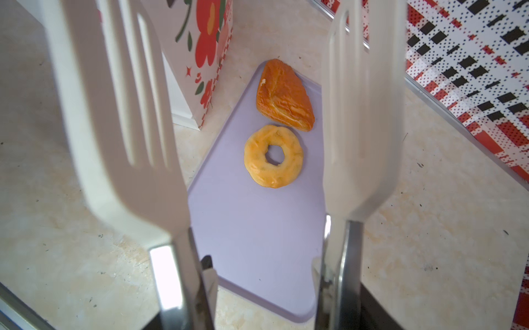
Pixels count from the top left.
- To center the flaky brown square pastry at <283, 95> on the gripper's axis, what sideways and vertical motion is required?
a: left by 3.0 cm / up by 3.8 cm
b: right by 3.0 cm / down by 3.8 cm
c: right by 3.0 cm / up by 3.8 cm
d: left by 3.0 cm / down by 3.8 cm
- c
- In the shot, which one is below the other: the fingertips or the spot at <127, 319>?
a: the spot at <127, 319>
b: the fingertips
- a
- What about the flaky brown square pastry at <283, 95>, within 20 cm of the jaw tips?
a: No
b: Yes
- a
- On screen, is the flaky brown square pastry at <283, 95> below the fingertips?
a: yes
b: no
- b
